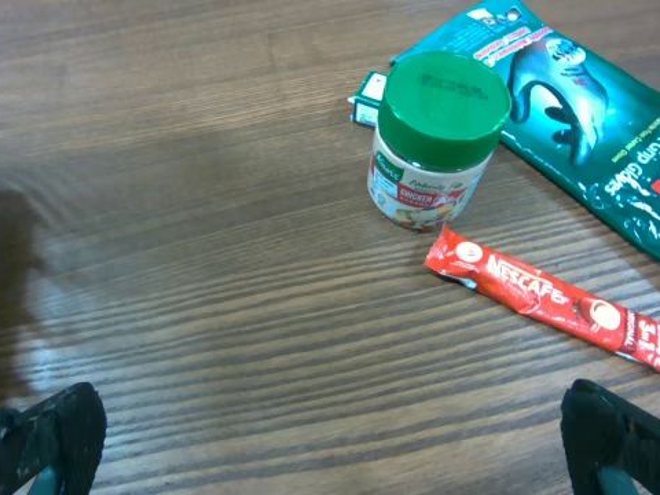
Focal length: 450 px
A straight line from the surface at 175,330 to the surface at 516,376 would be 188 mm long.
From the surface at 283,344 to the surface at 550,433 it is 146 mm.
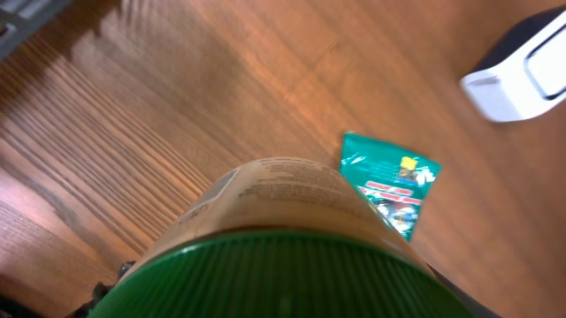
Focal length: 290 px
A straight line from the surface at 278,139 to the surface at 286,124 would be 20 mm long.
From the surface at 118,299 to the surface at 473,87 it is 431 mm.
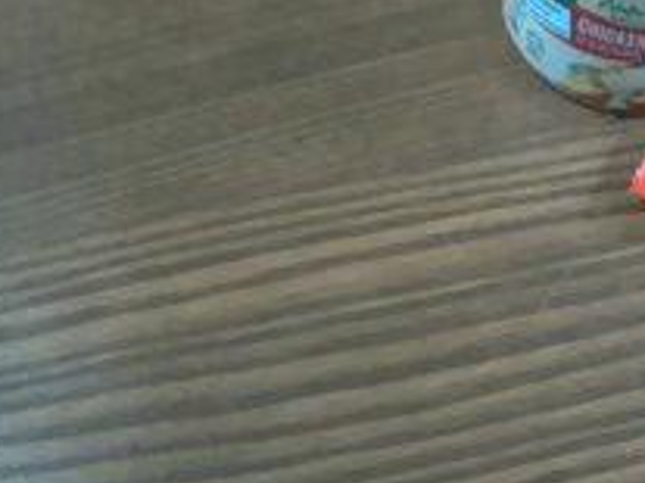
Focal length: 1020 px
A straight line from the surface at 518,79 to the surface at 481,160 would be 29 mm long.
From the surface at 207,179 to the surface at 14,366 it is 66 mm.
